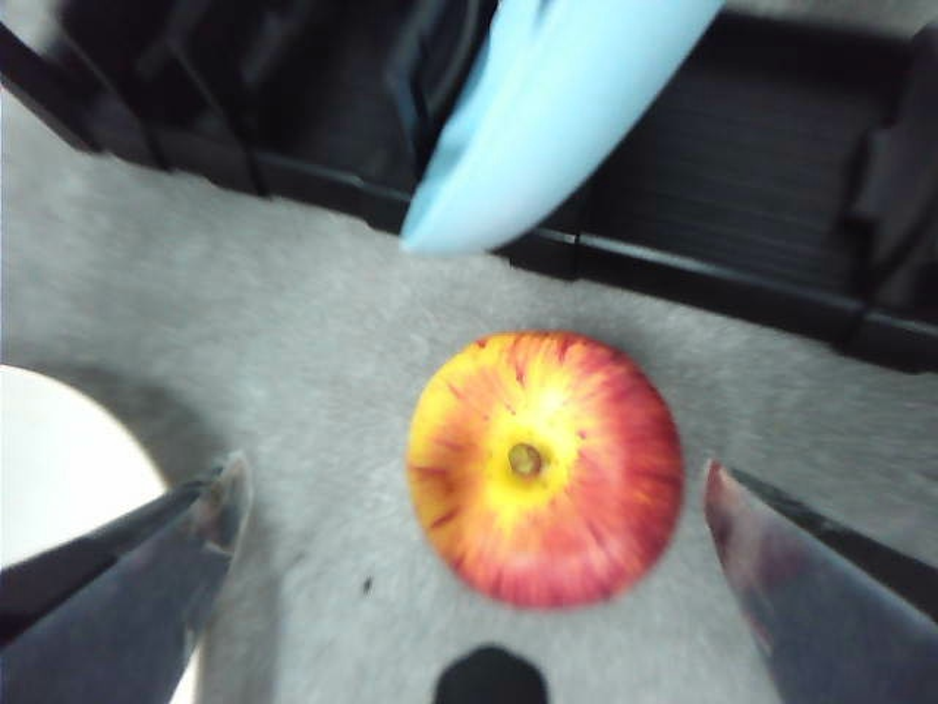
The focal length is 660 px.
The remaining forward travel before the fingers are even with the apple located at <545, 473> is 1.4 centimetres.
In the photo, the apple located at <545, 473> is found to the right of the gripper.
